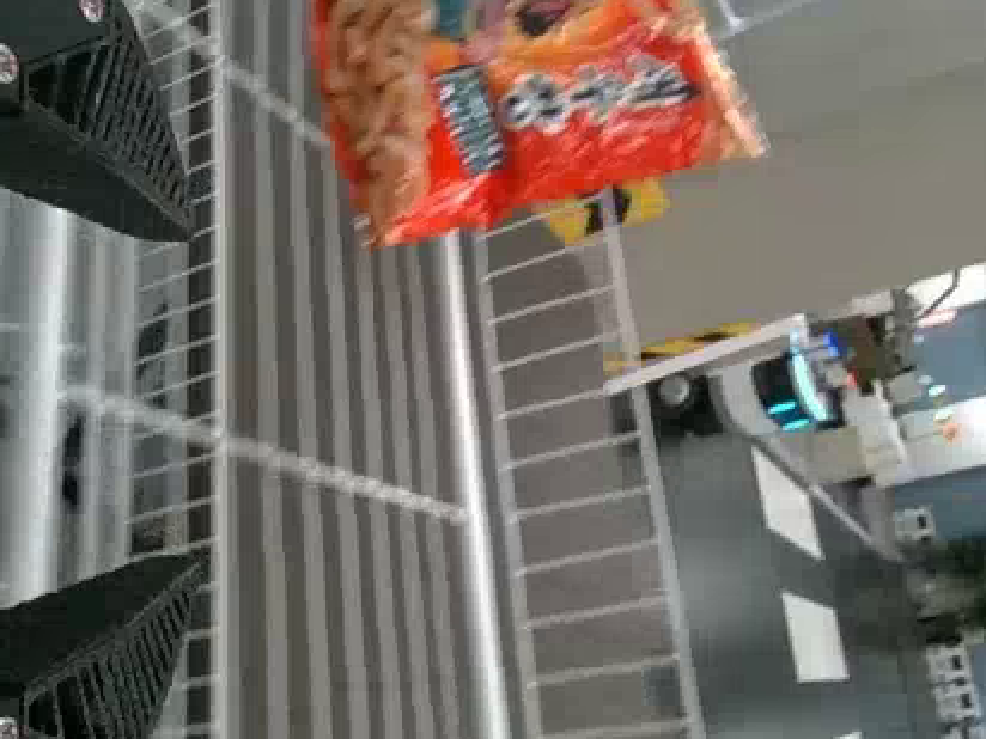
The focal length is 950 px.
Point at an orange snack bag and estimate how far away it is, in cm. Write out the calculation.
Position in the image: (556, 70)
Edges: (323, 94), (705, 27)
Size in pixels = √((705 − 323)² + (94 − 27)²) = 388 px
Physical size ≈ 19.4 cm
Depth = focal length × physical size ÷ size in pixels = 950 × 19.4 ÷ 388 = 47.5 cm
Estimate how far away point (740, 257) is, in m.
1.967
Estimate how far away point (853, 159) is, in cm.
168.9
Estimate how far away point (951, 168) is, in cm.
172.7
